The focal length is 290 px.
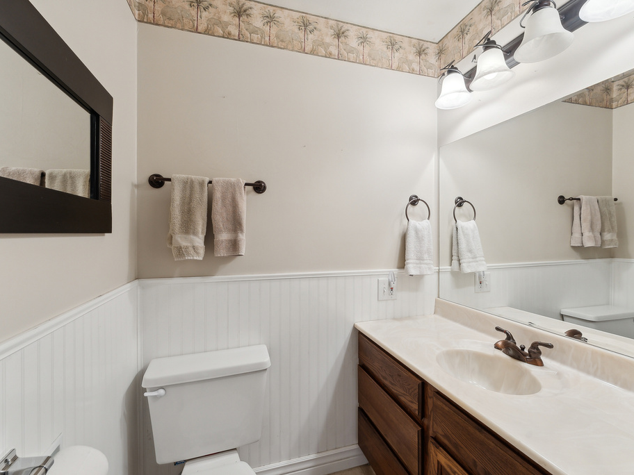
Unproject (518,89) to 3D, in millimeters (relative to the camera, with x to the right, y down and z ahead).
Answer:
(902, -664, 1297)

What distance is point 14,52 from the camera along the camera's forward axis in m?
0.55

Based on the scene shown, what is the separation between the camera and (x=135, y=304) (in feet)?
4.20

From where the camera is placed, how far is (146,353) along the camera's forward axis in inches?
52.5

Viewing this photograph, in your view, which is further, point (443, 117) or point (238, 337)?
point (443, 117)

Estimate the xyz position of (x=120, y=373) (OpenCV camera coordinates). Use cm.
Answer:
(-73, 51, 111)

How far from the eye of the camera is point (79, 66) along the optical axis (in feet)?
2.52

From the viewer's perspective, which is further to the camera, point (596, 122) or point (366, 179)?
point (366, 179)

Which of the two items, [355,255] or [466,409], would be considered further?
[355,255]

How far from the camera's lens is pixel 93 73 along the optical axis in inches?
35.3

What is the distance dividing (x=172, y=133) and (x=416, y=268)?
1.39 metres

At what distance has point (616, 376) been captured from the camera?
3.03 ft

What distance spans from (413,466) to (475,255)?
3.35 ft

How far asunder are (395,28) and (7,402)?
2071 mm

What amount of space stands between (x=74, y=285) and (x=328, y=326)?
3.62ft

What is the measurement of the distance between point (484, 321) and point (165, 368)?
4.80 feet

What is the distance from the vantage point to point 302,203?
4.99ft

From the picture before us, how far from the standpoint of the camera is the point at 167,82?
4.43 ft

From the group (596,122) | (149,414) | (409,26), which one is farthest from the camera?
(409,26)

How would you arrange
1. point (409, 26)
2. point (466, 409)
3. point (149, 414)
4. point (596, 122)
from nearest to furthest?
point (466, 409)
point (596, 122)
point (149, 414)
point (409, 26)

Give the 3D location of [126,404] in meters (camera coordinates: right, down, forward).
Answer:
(-0.75, 0.66, 1.18)

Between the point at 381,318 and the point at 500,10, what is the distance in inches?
64.2

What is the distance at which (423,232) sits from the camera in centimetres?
163
